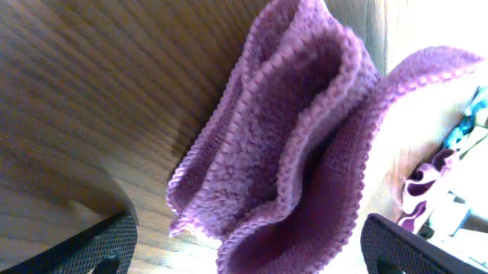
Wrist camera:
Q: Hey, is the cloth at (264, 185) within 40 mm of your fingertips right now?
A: Yep
